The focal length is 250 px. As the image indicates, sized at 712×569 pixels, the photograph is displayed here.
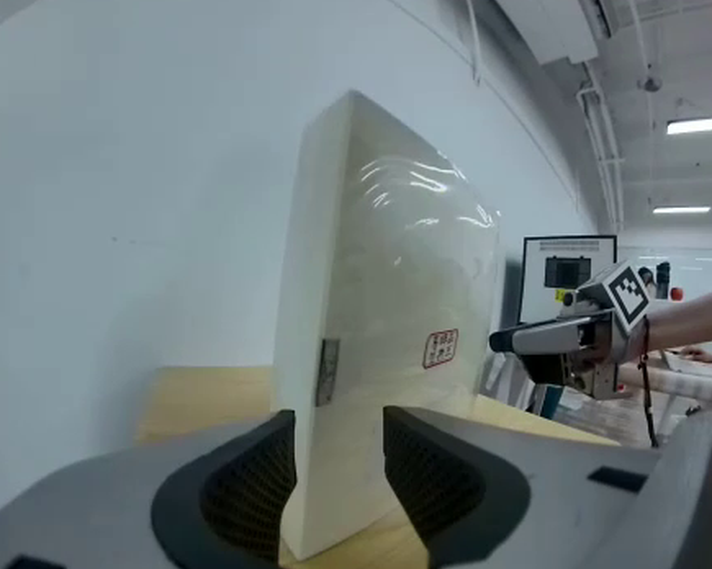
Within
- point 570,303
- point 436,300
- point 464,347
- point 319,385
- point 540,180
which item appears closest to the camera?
point 319,385

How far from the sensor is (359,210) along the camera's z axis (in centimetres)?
12.7

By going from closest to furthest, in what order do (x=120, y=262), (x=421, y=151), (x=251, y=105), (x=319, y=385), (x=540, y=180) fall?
(x=319, y=385)
(x=421, y=151)
(x=120, y=262)
(x=251, y=105)
(x=540, y=180)

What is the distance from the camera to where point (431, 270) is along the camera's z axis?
172 millimetres

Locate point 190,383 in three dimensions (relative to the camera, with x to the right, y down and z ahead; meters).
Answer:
(-0.280, 0.168, 0.354)

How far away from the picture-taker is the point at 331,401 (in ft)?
0.408

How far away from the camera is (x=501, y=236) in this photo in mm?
1085

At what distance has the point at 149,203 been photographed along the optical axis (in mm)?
363

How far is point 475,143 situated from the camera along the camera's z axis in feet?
3.111

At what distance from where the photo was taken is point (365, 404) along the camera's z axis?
141 mm

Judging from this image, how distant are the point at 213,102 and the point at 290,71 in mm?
220

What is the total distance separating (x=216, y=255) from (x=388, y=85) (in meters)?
0.733

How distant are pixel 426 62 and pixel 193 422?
1269 millimetres

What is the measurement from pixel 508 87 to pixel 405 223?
74.85 inches

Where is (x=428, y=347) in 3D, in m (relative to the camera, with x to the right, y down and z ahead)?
(0.054, 0.047, 0.177)

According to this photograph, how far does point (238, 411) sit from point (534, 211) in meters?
1.803

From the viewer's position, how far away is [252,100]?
453mm

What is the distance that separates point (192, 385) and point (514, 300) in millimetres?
1419

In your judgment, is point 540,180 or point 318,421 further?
point 540,180

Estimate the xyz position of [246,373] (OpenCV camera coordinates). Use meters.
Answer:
(-0.221, 0.180, 0.456)

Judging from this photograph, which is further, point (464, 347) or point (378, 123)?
point (464, 347)

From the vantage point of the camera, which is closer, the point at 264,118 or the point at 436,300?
the point at 436,300

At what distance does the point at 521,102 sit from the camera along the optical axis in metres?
1.330
